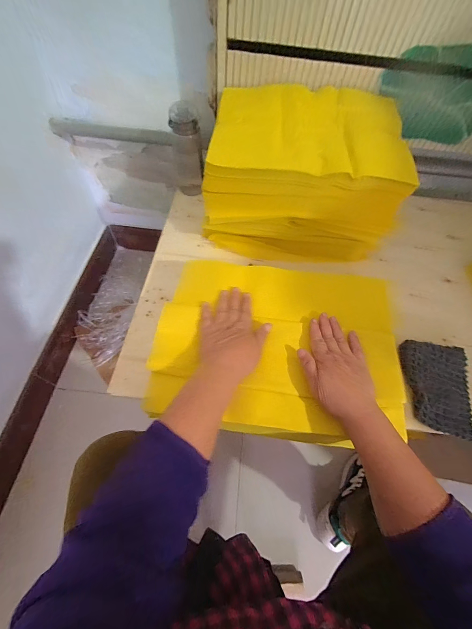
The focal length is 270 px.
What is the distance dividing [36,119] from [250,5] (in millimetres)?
587

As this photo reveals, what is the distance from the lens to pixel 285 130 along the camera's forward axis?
48.9cm

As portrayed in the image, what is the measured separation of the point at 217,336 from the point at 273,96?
20.05 inches

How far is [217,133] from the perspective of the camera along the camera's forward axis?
1.591ft

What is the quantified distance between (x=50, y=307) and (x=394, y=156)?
36.70 inches

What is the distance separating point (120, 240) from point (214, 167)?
814 millimetres

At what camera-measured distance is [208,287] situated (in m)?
0.466

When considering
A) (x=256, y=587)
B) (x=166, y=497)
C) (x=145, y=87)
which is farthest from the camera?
(x=145, y=87)

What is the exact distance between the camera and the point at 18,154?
676mm

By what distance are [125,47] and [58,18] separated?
0.149 m

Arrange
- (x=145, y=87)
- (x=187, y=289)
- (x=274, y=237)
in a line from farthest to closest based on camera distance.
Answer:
(x=145, y=87) > (x=274, y=237) > (x=187, y=289)

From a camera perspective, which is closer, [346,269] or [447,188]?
[346,269]

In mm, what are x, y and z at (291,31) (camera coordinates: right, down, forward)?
(106, -540, 511)

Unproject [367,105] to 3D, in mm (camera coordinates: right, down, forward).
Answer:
(263, -417, 534)

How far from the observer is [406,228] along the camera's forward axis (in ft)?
2.213

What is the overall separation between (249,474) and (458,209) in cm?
95.9

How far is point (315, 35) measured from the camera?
51.4cm

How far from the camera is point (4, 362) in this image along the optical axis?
2.226 feet

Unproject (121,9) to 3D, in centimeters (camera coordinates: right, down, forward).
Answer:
(-25.1, -66.7, 58.6)

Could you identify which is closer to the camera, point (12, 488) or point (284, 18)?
point (284, 18)

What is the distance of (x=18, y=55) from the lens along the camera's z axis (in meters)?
0.626

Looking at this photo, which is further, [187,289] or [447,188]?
[447,188]

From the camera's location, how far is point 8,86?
0.633 meters
